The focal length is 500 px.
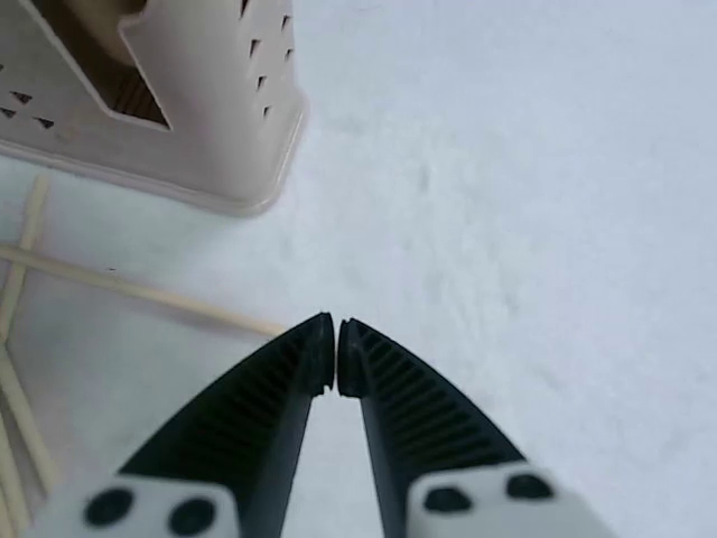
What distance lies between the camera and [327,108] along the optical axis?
23.7cm

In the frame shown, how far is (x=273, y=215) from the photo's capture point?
0.219 metres

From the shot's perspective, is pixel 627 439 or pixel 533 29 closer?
pixel 627 439

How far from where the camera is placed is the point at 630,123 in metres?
0.240

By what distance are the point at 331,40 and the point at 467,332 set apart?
0.156 m

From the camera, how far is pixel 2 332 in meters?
0.197

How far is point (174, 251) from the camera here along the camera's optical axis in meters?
0.212

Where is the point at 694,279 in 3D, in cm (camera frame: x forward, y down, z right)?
(21.7, 0.4, 13.9)

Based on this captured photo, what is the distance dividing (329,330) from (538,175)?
0.142 meters

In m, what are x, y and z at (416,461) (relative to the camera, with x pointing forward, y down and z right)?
(0.085, 0.032, 0.008)

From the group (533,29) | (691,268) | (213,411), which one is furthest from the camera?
(533,29)

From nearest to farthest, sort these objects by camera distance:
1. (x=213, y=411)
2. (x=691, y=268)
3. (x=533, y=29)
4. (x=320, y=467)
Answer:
(x=213, y=411) → (x=320, y=467) → (x=691, y=268) → (x=533, y=29)

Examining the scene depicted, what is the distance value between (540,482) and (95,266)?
19.4 centimetres

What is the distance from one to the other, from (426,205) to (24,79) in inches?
6.01

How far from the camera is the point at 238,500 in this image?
76 mm

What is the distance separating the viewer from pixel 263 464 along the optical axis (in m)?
0.084

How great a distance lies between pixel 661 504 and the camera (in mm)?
189

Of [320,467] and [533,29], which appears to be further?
[533,29]

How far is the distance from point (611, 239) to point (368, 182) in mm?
109

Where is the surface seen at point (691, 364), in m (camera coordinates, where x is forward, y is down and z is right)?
(0.206, 0.039, 0.131)

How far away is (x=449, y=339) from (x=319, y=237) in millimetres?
70

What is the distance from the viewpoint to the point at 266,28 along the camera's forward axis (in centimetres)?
15.7
